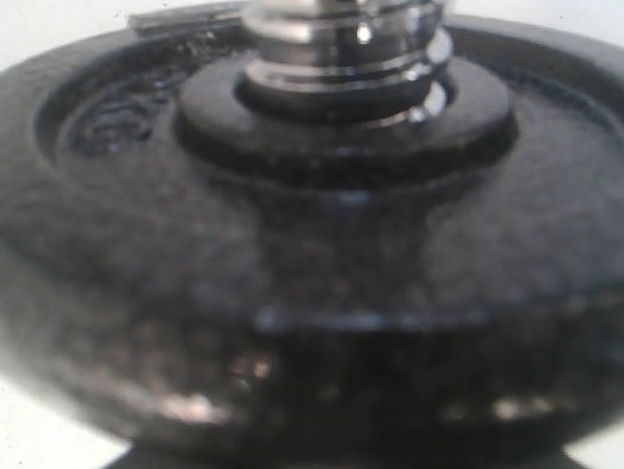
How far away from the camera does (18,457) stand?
0.23 m

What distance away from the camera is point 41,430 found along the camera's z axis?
227 mm

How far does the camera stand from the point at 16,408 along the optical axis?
0.740 ft

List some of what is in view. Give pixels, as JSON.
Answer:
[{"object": "dumbbell bar", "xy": [344, 16]}]

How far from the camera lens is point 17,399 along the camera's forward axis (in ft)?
0.74
